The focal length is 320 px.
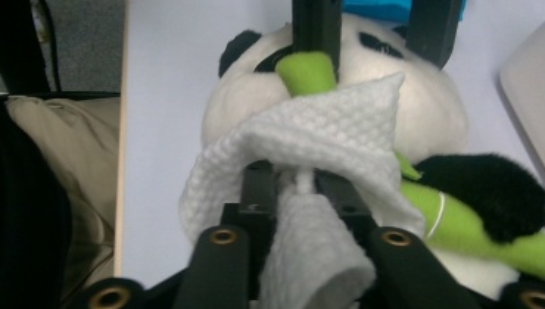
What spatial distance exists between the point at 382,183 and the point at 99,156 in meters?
0.303

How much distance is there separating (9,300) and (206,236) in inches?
9.46

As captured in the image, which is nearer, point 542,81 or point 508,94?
point 542,81

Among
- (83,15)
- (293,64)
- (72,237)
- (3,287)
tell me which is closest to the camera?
(293,64)

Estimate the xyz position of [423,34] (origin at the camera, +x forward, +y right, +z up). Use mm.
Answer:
(166, 76, 61)

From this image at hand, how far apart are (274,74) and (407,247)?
104 mm

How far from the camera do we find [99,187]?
1.023ft

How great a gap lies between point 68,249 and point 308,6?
0.915 ft

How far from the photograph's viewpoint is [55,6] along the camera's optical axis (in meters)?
1.132

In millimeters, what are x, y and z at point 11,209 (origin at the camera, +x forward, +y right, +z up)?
(232, -199, -42)

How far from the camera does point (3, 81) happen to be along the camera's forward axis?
1.525 feet

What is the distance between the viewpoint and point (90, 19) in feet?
3.706

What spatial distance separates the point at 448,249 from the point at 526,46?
0.858 ft

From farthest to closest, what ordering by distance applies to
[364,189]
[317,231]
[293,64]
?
[293,64] → [364,189] → [317,231]

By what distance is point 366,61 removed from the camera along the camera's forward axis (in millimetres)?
144

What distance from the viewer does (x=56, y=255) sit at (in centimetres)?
25.7

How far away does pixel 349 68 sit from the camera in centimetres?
14.4

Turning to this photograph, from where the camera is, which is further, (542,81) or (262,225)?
(542,81)

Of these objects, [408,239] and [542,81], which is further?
[542,81]

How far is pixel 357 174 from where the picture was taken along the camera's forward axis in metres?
0.090

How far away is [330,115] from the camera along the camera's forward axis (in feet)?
0.302

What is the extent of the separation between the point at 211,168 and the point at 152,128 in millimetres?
149

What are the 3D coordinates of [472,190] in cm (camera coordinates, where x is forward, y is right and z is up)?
(11.5, 7.0, -1.3)
